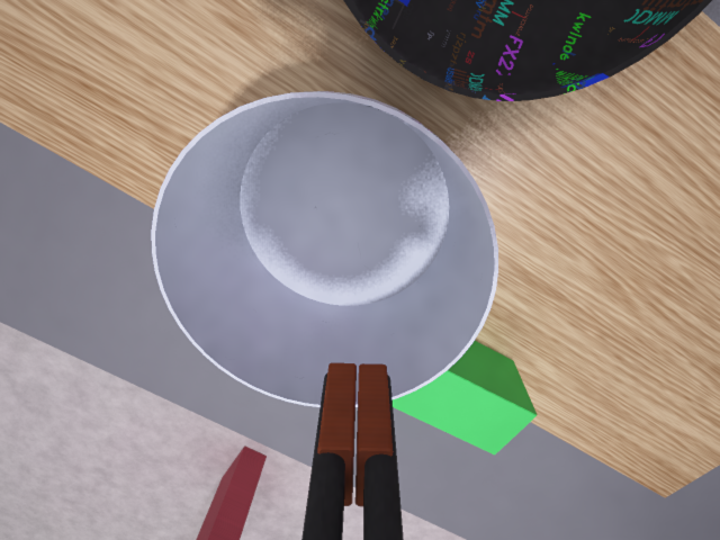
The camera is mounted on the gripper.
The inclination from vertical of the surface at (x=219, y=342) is 1°.
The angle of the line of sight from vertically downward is 26°.
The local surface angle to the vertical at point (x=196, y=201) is 4°.
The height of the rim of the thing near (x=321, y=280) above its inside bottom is 3.1 inches.
